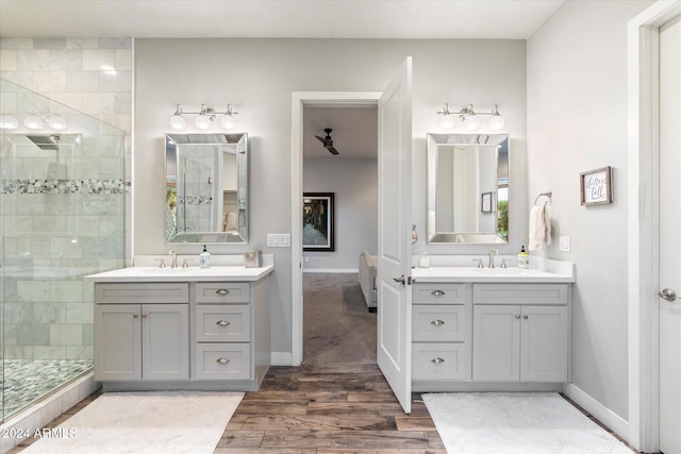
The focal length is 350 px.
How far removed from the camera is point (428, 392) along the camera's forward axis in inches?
101

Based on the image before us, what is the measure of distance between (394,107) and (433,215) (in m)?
1.01

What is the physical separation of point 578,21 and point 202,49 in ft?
9.61

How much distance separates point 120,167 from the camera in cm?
303

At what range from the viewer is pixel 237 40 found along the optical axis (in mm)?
3064

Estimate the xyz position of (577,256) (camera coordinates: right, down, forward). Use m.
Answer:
(1.66, 0.21, 2.45)

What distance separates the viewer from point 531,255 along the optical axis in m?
2.97

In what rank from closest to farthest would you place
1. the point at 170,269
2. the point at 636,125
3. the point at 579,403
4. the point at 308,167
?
the point at 636,125 < the point at 579,403 < the point at 170,269 < the point at 308,167

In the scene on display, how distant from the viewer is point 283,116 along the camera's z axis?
3072mm

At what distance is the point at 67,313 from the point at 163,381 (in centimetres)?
104

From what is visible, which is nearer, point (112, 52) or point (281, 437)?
point (281, 437)

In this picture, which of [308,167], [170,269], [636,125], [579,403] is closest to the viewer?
[636,125]

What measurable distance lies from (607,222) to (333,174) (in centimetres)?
658

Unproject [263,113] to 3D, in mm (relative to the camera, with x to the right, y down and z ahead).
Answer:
(-678, -1001, 3076)

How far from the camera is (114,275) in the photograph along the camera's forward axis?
2.54 m

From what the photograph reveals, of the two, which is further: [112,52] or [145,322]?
[112,52]

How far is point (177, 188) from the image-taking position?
3049mm

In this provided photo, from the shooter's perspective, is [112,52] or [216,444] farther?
[112,52]

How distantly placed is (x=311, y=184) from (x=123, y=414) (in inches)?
257

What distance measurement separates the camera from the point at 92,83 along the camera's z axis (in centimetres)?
305

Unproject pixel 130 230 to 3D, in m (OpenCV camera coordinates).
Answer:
(-1.84, 0.03, 3.07)

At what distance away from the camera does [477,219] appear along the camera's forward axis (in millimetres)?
3076

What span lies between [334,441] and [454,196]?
2104 mm
